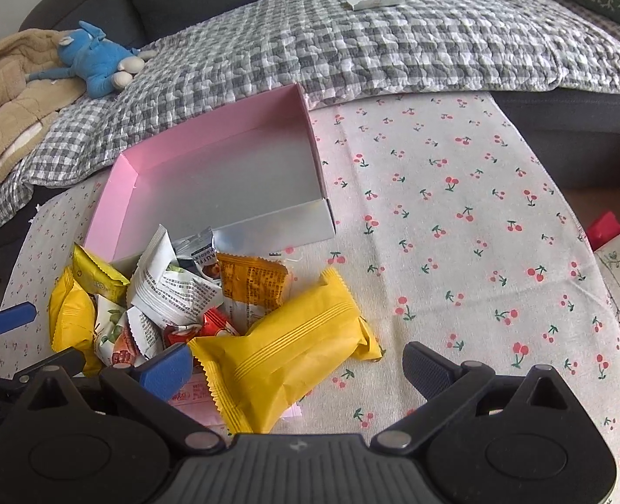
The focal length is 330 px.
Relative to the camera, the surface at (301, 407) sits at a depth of 19.7 cm.
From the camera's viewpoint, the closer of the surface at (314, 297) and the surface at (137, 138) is the surface at (314, 297).
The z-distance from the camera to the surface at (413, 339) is 20.5 cm.
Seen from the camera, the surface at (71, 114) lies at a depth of 54.7 cm.
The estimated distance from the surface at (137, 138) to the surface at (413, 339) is 44.8 cm.
